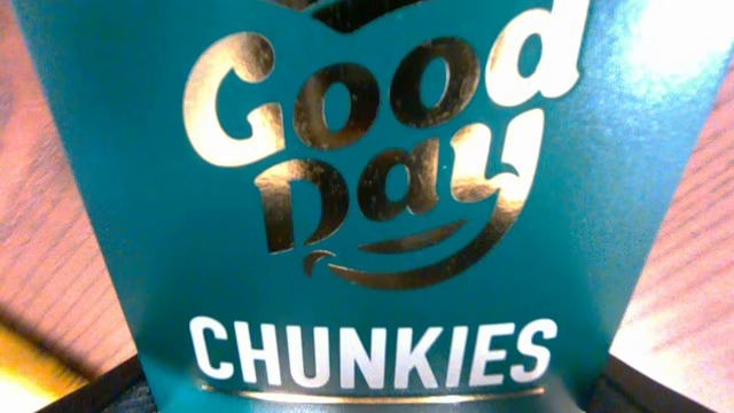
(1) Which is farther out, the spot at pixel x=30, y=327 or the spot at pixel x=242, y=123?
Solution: The spot at pixel x=30, y=327 is deeper.
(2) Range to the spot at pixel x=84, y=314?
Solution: Approximately 0.119 m.
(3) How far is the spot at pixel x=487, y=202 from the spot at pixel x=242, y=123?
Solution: About 0.031 m.
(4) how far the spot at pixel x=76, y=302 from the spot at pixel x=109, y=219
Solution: I'd say 0.095 m.
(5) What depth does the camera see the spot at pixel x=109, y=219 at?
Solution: 0.048 m.
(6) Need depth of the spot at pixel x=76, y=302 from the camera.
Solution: 0.117 m.
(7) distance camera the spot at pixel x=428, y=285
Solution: Around 0.051 m.
